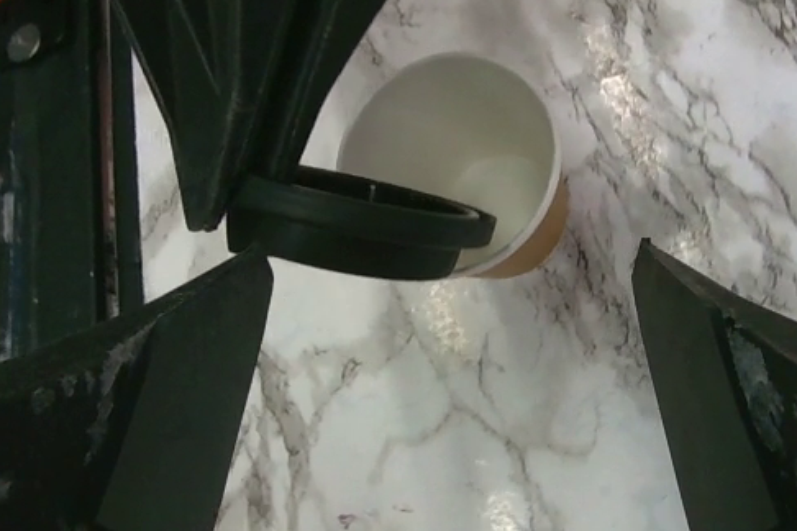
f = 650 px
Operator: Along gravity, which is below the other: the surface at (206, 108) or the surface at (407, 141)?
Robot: surface at (407, 141)
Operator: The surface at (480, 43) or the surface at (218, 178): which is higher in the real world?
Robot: surface at (218, 178)
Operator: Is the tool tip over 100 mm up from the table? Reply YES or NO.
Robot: YES
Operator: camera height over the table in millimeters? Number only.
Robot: 305
